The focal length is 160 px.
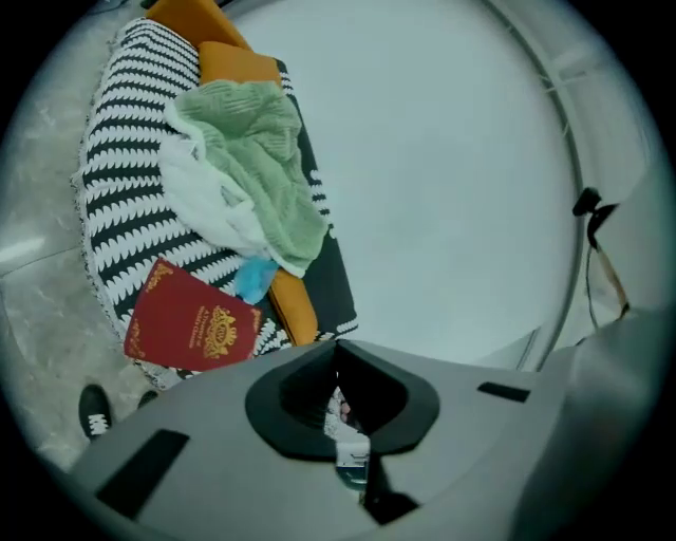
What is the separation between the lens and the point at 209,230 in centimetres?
31.1

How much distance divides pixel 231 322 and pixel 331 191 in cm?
61.8

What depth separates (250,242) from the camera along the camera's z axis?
0.406 meters

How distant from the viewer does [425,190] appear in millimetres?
629

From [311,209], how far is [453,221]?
0.667 metres

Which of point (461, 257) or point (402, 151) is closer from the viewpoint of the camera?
point (402, 151)

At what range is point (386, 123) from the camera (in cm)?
55.2

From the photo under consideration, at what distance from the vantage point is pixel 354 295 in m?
0.803

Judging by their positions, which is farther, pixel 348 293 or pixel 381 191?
pixel 348 293

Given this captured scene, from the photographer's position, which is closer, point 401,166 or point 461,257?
point 401,166

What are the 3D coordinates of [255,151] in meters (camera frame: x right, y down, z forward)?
(-0.236, -0.340, 0.381)

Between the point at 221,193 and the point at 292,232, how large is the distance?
0.232m

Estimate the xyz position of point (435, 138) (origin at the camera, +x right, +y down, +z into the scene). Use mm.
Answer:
(463, -591, 545)

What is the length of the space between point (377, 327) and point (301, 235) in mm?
659

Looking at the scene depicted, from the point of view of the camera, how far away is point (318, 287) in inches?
26.80

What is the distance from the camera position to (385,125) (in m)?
0.555

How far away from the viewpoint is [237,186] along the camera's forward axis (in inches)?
13.70
